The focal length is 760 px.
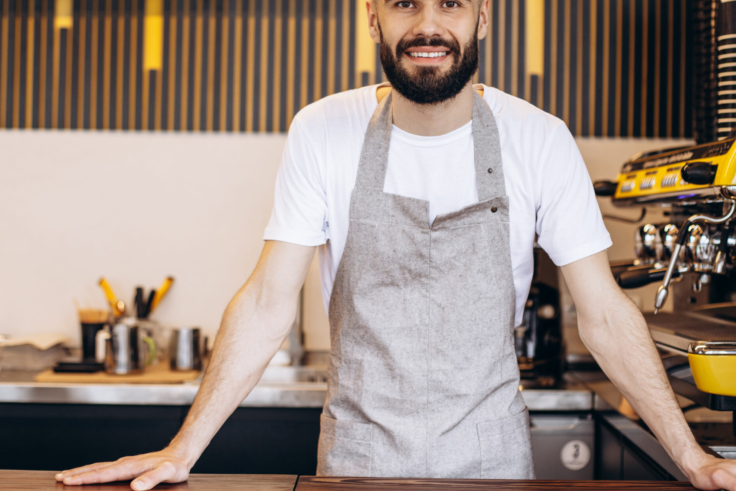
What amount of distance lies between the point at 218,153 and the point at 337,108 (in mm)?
1091

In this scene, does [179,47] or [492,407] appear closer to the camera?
[492,407]

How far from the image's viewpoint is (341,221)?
138 centimetres

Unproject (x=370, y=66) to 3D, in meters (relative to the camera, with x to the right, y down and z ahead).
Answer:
(0.01, -0.57, 2.40)

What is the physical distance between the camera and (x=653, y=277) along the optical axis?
5.23 feet

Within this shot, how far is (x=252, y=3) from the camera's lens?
2.42 metres

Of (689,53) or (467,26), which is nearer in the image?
(467,26)

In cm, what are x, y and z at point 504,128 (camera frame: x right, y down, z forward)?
(26, -22, 140)

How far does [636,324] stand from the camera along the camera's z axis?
1.25 metres

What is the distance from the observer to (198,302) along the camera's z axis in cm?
242

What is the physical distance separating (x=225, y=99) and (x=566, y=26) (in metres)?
1.11

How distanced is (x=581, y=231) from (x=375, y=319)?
1.29 feet

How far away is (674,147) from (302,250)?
91 cm

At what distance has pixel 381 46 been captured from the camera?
1.29m

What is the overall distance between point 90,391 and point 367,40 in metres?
1.31

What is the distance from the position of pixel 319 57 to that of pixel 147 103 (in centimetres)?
57

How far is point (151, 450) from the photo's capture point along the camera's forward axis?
6.56 feet

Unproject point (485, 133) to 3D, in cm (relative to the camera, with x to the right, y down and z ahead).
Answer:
(22, -21, 138)

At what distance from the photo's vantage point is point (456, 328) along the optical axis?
135cm

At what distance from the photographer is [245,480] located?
105 cm

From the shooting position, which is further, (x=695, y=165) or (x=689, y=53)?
(x=689, y=53)
